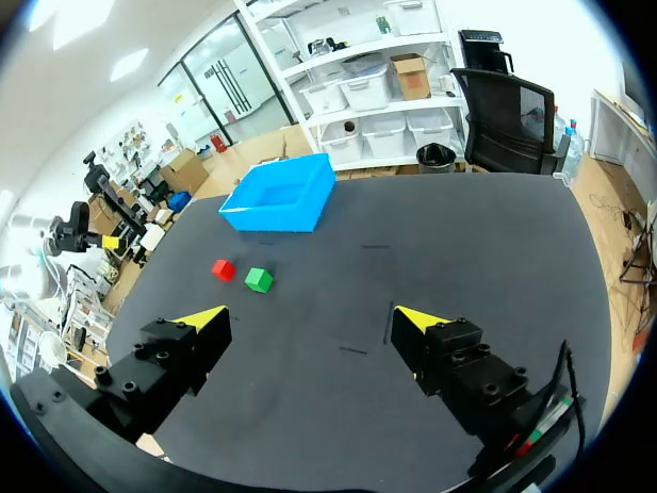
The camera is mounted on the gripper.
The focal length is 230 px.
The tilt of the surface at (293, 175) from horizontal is 86°.
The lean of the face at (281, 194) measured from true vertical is 86°.
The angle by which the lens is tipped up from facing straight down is 44°.
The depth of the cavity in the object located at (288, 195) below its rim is 7.0 centimetres.
